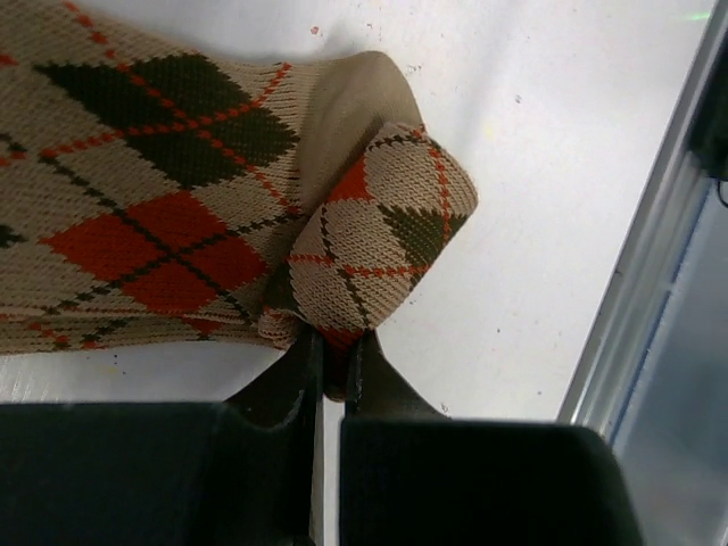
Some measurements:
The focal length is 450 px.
Operator: Compute the depth of point x=465, y=185 in camera coordinates. Round it. Reply in plain English.
Robot: Estimated at 12 cm.
Operator: Need depth of point x=71, y=73 from the camera. Round it. Reply in plain English.
Robot: Roughly 10 cm from the viewpoint.
Operator: Could you work out the distance between point x=465, y=185 and point x=643, y=496? Round it. Reply in plain English.
Robot: 42 cm
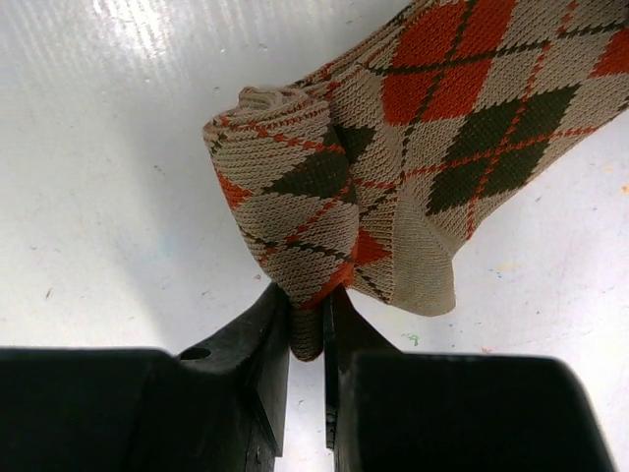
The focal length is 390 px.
Operator: Compute the depth of point x=350, y=337 in camera coordinates. Round it. Reply in plain English.
Robot: Estimated at 9 cm.
Operator: Need depth of point x=609, y=82 from the camera. Round it. Reply in plain English.
Robot: Roughly 13 cm from the viewpoint.
Operator: Could you work out the distance between point x=609, y=82 and point x=440, y=282? Round it. Reply in plain English.
Robot: 9 cm
